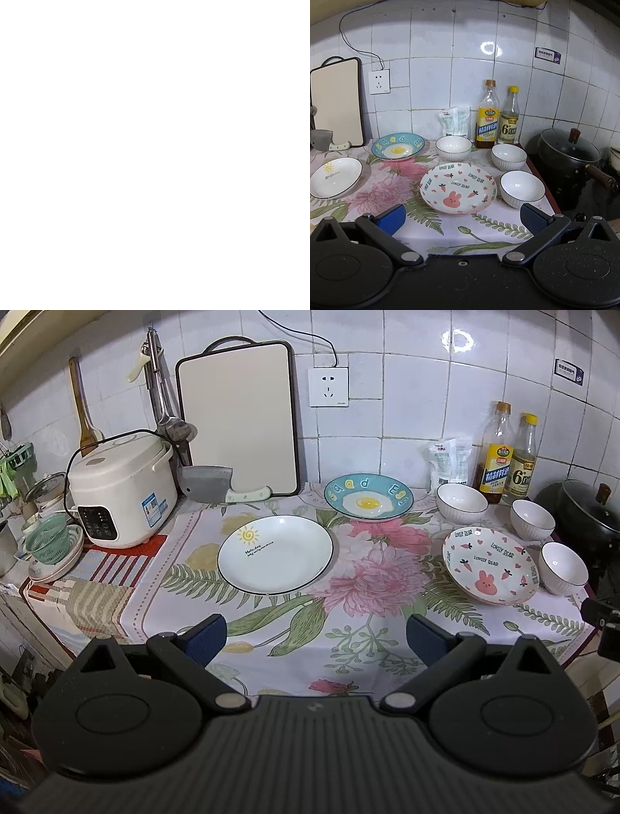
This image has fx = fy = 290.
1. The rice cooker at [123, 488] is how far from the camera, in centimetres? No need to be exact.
49 cm
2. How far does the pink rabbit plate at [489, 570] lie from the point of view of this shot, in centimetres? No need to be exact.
49 cm
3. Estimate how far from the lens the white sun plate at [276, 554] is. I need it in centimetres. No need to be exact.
56 cm
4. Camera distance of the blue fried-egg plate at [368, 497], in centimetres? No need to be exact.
68 cm
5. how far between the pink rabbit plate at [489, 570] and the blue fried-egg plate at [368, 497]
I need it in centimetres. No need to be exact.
33 cm
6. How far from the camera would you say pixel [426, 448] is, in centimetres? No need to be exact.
64 cm
